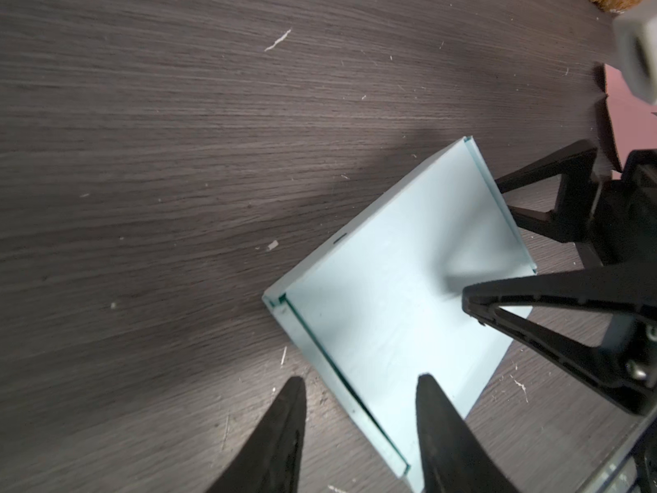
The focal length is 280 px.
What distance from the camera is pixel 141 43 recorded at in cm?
14.3

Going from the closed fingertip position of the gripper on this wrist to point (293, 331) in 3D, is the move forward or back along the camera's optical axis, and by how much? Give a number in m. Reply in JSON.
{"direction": "forward", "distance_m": 0.026}

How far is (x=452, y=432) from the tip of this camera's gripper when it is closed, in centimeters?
3.6

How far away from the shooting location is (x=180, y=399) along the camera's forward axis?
141 mm

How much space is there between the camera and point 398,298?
13.9cm

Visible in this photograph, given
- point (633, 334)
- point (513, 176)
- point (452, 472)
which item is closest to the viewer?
point (452, 472)

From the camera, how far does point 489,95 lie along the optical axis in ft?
0.77

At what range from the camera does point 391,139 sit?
0.19 meters

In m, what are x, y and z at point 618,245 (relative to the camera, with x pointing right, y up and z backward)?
(0.166, 0.000, -0.140)

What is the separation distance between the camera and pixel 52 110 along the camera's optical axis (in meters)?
0.13

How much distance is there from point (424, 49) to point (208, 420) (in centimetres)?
27.2

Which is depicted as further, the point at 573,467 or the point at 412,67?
the point at 573,467

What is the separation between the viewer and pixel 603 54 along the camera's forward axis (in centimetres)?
32.6

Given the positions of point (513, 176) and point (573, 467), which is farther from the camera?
point (573, 467)

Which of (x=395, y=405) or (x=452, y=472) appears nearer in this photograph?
(x=452, y=472)

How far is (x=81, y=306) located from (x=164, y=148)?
7.4 centimetres

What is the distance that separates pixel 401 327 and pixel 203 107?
14.9 centimetres

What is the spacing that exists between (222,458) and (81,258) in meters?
0.11

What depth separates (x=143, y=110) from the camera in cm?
14.2

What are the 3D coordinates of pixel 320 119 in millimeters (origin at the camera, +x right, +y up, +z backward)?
(-4, 76, -174)

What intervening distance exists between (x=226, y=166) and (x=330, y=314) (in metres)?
0.09

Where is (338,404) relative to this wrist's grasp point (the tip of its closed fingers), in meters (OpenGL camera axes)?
(-0.003, -0.041, -0.072)

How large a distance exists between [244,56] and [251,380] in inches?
6.58

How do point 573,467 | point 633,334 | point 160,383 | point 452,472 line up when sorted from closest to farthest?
point 452,472, point 633,334, point 160,383, point 573,467

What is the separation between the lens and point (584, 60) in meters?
0.31

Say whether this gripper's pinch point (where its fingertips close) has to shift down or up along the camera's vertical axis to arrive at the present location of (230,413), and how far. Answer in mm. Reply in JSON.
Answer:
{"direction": "down", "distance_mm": 31}

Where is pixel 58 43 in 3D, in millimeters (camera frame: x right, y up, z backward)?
(-118, 84, -133)
